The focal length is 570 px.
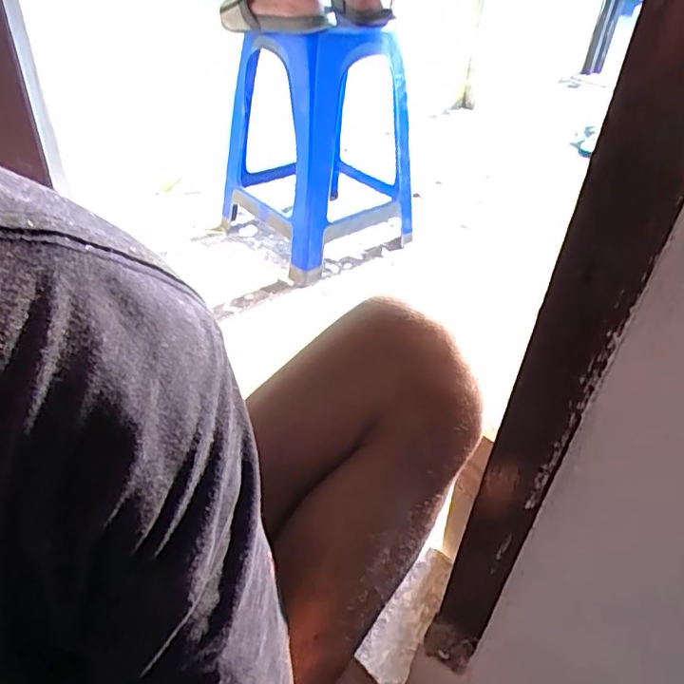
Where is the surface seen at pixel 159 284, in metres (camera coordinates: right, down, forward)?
(-0.060, -0.019, 0.186)

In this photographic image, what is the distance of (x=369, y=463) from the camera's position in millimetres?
368

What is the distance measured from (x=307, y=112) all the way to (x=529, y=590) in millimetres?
1001

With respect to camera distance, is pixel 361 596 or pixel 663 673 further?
pixel 361 596

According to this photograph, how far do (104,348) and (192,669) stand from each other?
14.8cm

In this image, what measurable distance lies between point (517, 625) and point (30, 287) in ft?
0.892

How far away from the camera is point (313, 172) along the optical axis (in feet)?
3.926

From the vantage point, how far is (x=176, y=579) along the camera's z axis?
203 millimetres

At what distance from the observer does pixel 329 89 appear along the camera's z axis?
1107mm

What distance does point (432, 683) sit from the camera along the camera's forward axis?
382 millimetres

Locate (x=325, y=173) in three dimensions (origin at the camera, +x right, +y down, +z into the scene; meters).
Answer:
(-0.036, -0.365, 1.233)

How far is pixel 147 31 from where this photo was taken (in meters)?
1.335

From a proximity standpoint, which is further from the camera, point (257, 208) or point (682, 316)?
point (257, 208)

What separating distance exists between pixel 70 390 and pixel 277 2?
1.004 m

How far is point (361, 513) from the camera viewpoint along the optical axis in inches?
14.10

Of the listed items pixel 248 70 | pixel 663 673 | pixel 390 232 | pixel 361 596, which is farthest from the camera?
pixel 390 232

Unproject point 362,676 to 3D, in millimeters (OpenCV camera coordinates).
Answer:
(17, 275, 467)

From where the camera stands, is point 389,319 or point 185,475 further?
point 389,319

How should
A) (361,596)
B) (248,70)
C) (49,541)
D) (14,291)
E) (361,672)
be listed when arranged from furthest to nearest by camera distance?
(248,70), (361,672), (361,596), (49,541), (14,291)

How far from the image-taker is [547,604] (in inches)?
10.42

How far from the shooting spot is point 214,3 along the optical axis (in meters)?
1.165

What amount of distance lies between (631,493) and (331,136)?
3.728 feet

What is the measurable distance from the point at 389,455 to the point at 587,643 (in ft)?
0.492
